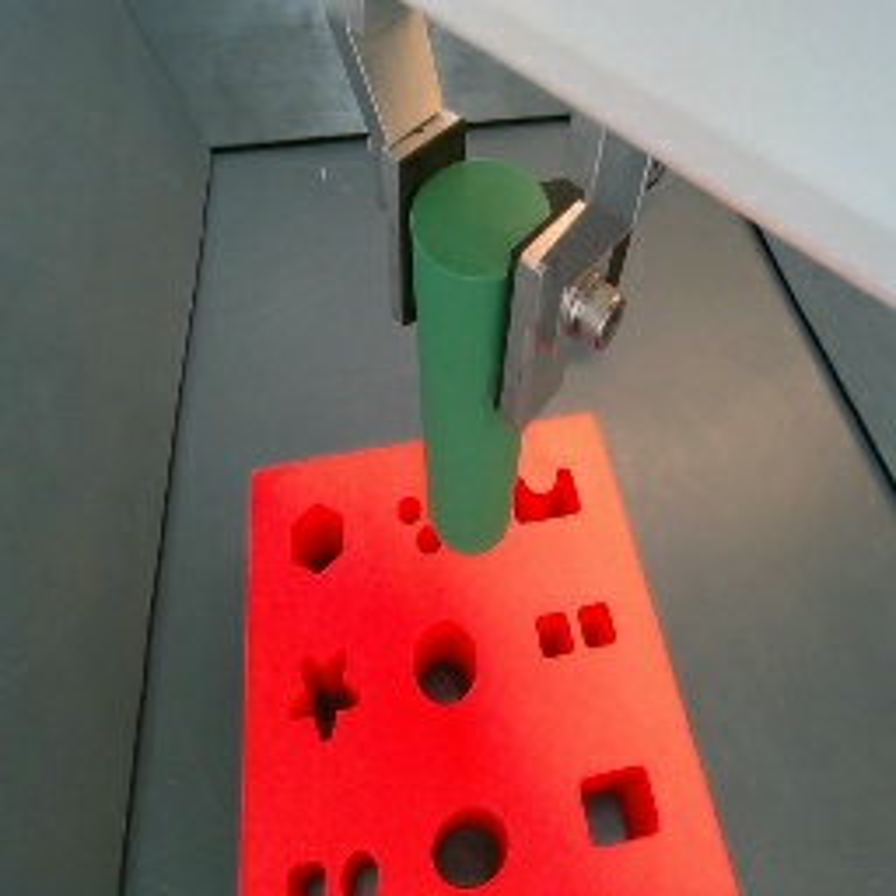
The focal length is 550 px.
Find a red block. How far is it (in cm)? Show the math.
Position in the image: (565, 757)
Endpoints: (250, 656), (666, 656)
Apparent size = 666 - 250 = 416 px
Physical size: about 22.9 cm
Distance = focal length * physical size / apparent size = 550 * 22.9 / 416 = 30.3 cm
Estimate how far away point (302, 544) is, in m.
0.349
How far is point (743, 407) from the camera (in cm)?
44.1
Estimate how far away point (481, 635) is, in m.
0.306
